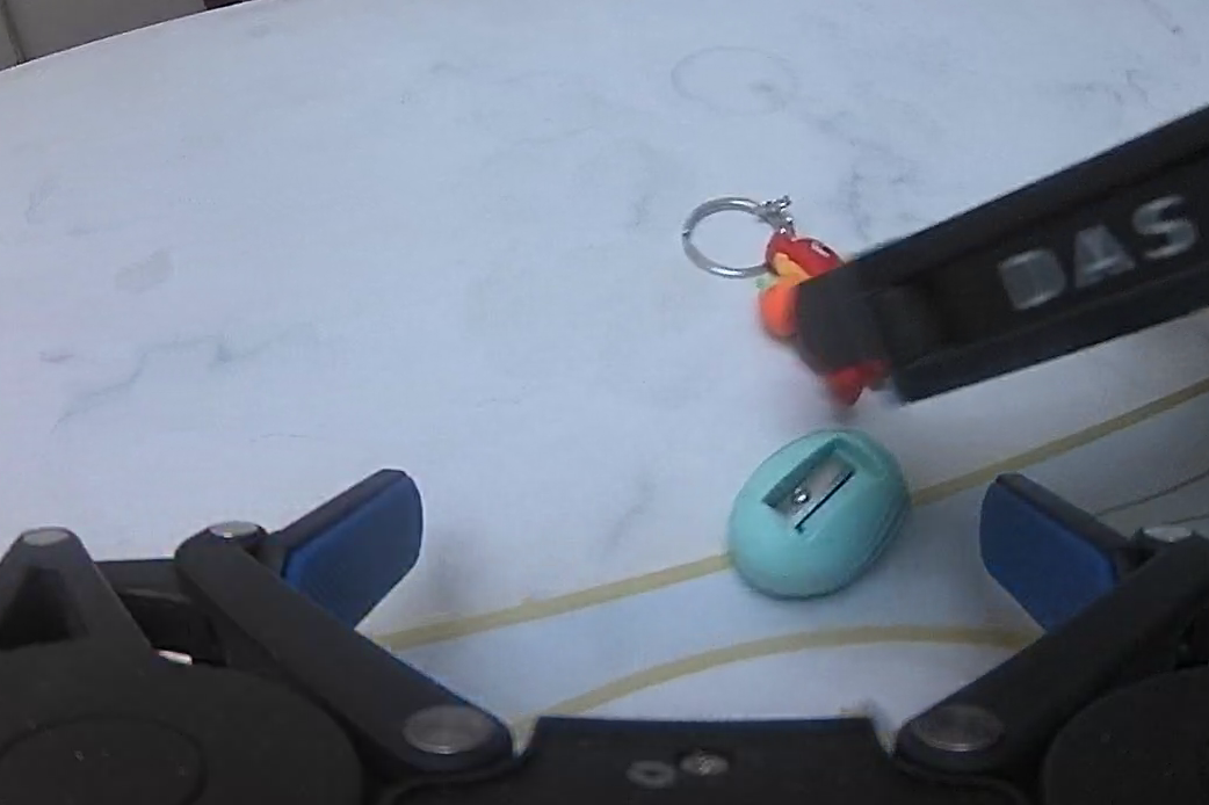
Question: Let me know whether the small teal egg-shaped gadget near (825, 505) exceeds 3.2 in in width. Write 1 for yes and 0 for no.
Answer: 0

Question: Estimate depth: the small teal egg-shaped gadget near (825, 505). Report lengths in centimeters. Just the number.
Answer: 17.1

